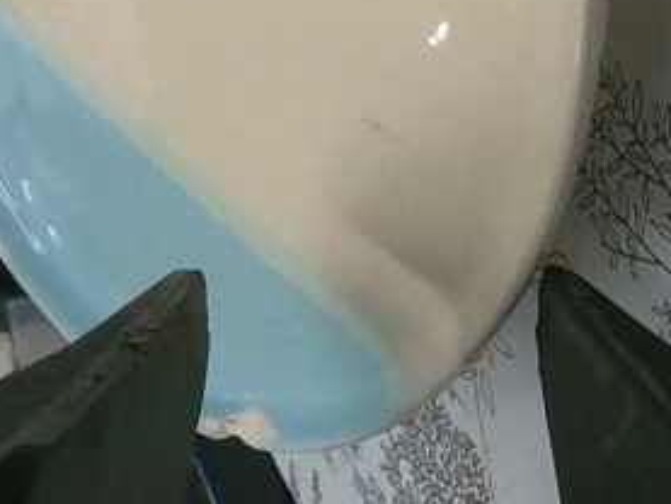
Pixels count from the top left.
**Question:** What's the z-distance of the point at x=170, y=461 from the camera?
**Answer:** 0.125 m

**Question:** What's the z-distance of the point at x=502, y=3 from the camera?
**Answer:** 0.125 m

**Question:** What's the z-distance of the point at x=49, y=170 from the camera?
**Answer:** 0.236 m

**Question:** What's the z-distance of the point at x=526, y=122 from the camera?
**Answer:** 0.127 m

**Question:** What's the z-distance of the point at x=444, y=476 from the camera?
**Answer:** 0.251 m

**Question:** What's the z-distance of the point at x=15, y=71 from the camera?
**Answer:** 0.238 m

